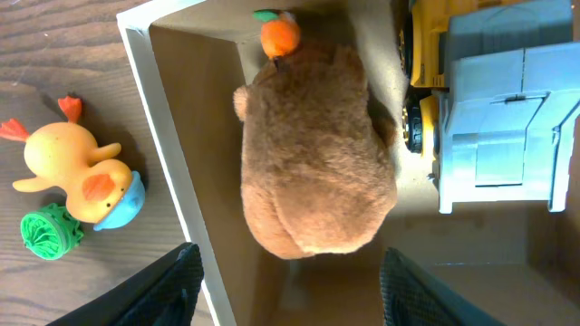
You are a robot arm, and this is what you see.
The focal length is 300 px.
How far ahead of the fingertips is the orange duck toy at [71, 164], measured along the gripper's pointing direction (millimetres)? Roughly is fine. 124 mm.
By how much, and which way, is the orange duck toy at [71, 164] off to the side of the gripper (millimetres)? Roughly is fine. 162 mm to the left.
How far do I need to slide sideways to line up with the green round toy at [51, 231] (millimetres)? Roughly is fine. 223 mm to the left.
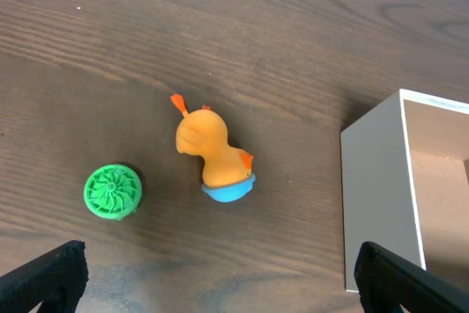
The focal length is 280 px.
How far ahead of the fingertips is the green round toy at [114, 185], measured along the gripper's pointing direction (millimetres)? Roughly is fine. 151 mm.
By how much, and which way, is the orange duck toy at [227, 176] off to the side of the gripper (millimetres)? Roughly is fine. 11 mm to the right.
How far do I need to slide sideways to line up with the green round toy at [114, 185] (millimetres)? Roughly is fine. 95 mm to the left.
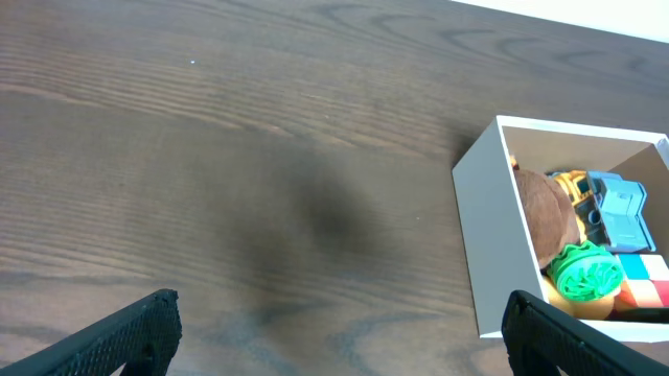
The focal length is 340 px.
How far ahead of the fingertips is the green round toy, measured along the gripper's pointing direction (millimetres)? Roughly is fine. 149 mm.
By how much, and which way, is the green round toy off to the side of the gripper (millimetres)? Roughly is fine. 204 mm to the right.
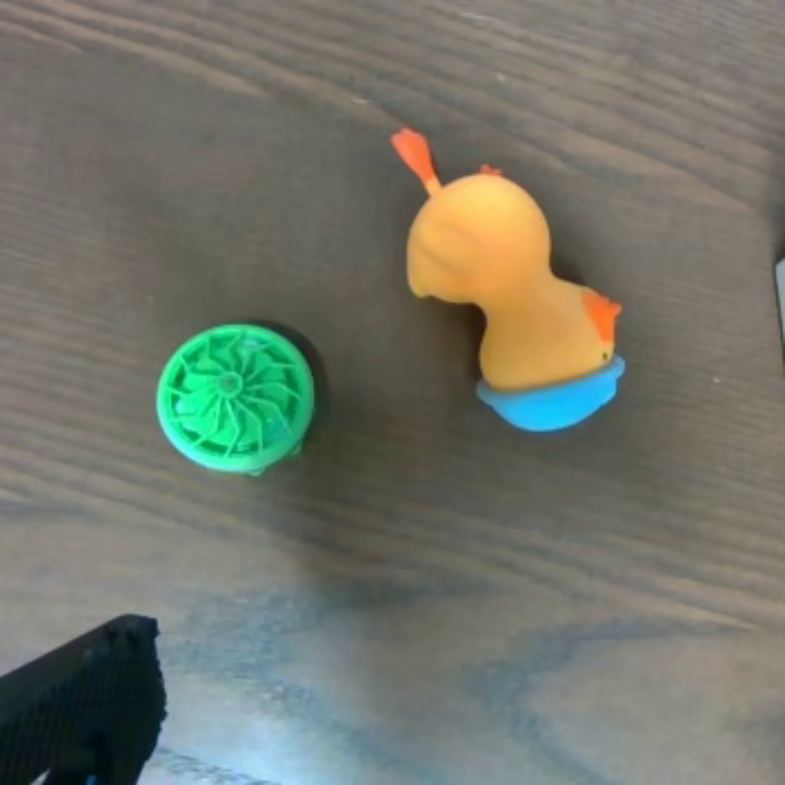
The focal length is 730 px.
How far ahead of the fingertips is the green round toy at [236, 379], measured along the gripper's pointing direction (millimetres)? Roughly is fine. 152 mm.
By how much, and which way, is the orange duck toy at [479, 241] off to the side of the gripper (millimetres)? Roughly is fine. 6 mm to the left.
